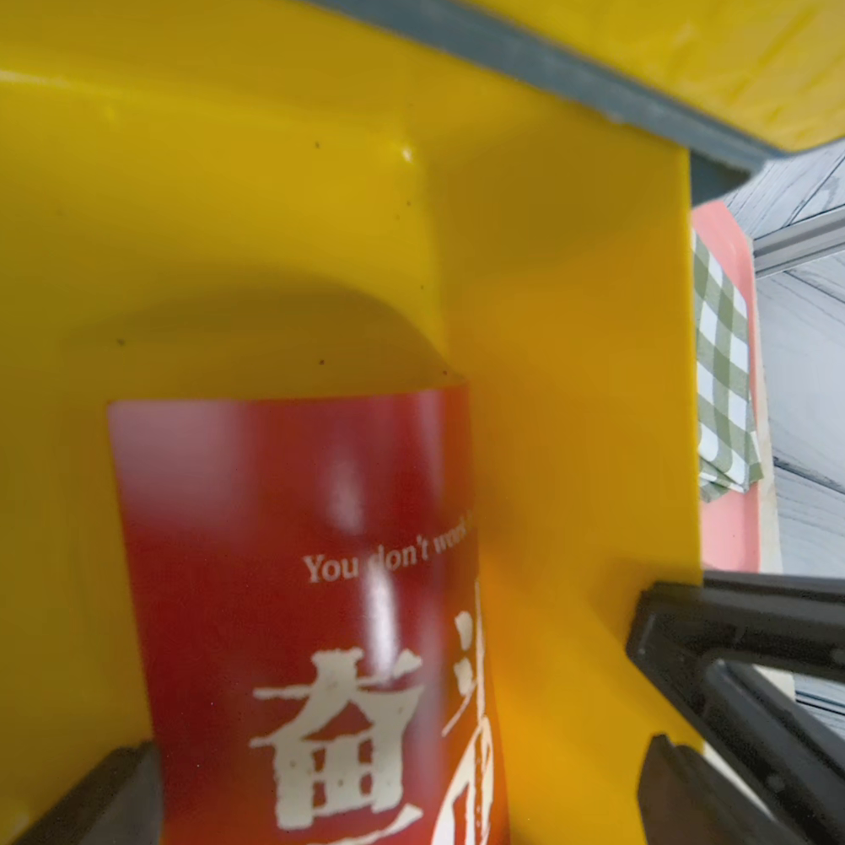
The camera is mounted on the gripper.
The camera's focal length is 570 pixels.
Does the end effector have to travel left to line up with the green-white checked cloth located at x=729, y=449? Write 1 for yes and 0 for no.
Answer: 0
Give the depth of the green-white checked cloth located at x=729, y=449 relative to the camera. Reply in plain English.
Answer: About 414 millimeters.
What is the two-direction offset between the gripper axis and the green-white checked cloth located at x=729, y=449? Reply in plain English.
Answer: Move 251 millimeters right and 104 millimeters down.
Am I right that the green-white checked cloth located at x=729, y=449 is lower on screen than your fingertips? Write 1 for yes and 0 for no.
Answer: 0.
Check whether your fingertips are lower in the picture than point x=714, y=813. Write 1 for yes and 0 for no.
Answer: 0.
